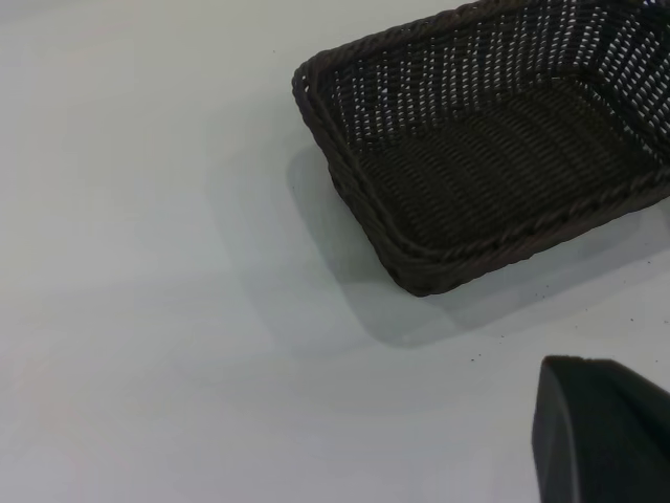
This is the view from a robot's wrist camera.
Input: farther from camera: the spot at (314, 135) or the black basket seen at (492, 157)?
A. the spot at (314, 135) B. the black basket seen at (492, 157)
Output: B. the black basket seen at (492, 157)
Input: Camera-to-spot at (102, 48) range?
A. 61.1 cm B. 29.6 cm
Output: A. 61.1 cm
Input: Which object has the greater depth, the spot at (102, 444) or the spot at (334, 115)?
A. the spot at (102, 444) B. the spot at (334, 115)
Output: B. the spot at (334, 115)
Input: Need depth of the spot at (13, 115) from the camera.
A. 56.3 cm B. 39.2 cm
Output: A. 56.3 cm
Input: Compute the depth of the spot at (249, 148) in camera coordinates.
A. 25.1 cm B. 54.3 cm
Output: B. 54.3 cm
